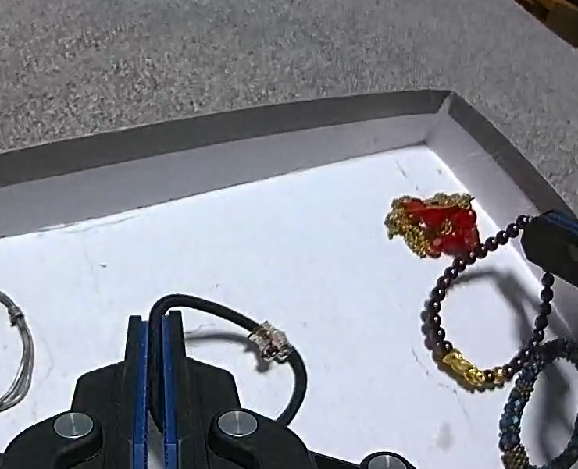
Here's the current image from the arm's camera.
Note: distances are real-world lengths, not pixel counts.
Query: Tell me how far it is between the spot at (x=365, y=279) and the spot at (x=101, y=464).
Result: 13.1 centimetres
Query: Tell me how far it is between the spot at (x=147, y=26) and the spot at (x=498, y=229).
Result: 23.4 centimetres
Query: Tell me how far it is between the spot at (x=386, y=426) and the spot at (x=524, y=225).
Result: 9.9 centimetres
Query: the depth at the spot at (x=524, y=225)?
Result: 18.5 centimetres
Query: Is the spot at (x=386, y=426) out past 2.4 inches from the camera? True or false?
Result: true
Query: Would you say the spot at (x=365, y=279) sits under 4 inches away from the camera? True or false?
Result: false
